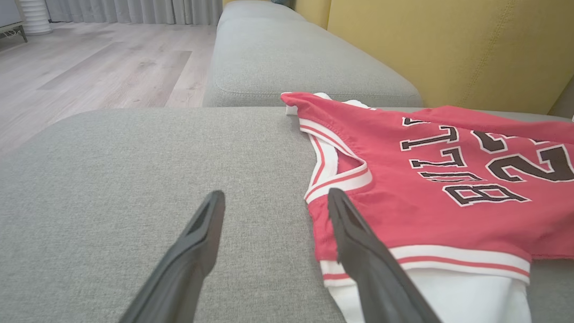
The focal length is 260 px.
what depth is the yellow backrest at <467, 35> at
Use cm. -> Somewhere near 61.8 cm.
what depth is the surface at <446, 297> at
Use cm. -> Somewhere near 16.8 cm.
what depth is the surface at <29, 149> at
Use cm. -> Somewhere near 30.0 cm.
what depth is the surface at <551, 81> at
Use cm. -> Somewhere near 63.5 cm.
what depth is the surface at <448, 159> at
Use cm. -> Somewhere near 29.7 cm.
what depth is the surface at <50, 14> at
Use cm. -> Somewhere near 293.8 cm.
